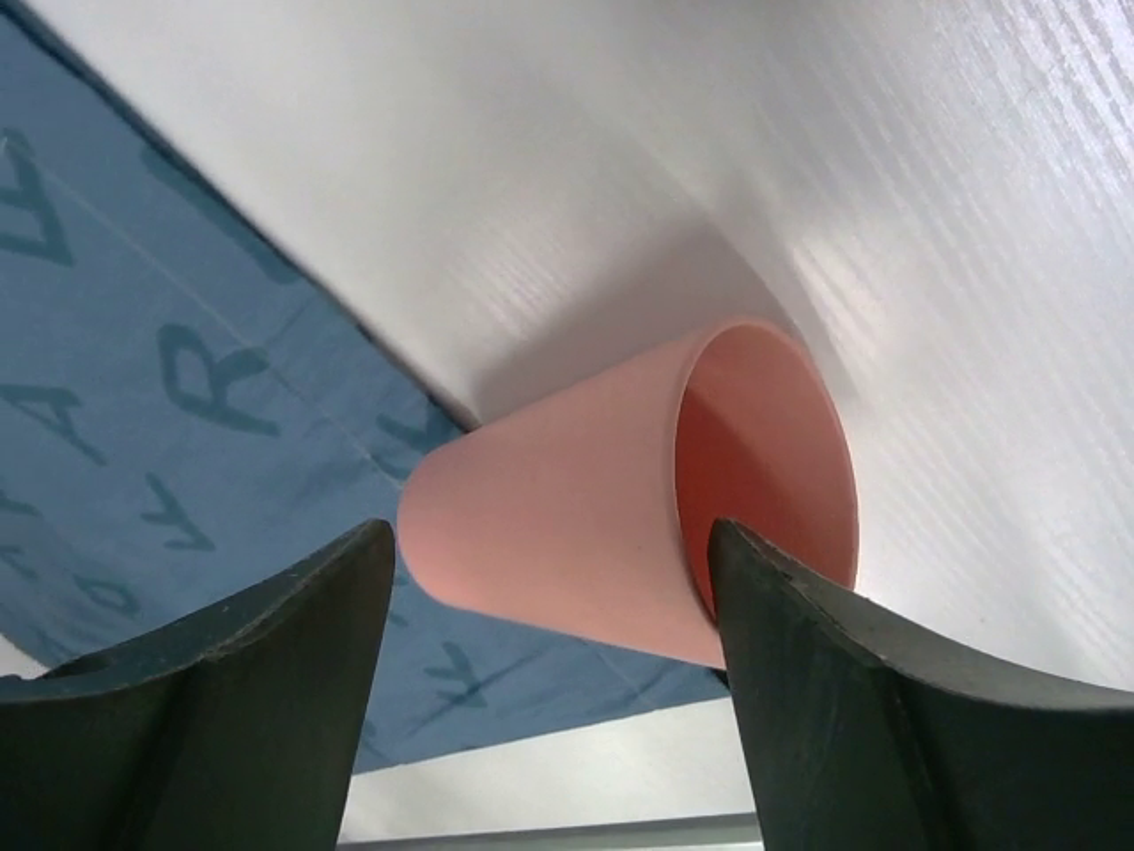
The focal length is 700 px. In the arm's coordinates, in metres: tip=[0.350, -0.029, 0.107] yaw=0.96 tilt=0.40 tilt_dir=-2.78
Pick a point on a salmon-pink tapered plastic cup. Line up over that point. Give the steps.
Salmon-pink tapered plastic cup: pixel (564, 518)
Going straight down, the gripper lands at: (556, 512)
Offset right in the image ≈ 0.001 m
Offset up in the image ≈ 0.000 m
Image right, in the arm's axes = (cos(yaw), sin(yaw)) = (cos(0.96), sin(0.96)) = (0.574, 0.819)
Image up, in the arm's axes = (-sin(yaw), cos(yaw)) = (-0.819, 0.574)
Move = offset right · image right + offset up · image up = 0.001 · (0.574, 0.819) + 0.000 · (-0.819, 0.574) = (0.001, 0.001) m
Goal = tip + move = (0.350, -0.029) + (0.001, 0.001) = (0.351, -0.028) m
Length of the move = √(0.001² + 0.001²) = 0.001 m
Lined up already (within 0.02 m)? 0.001 < 0.02, so yes
